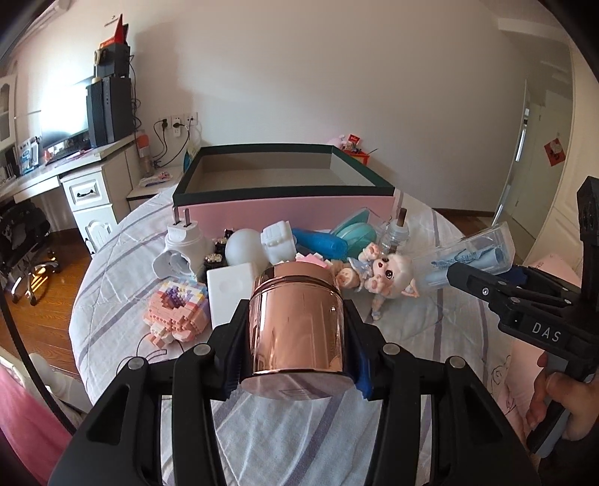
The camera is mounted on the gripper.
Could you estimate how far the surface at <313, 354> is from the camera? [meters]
0.074 m.
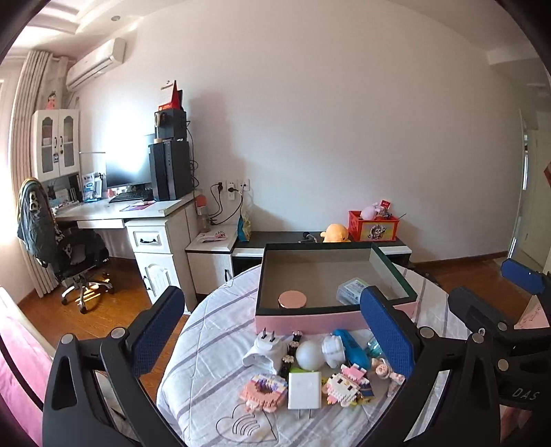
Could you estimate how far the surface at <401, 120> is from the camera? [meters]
1.250 m.
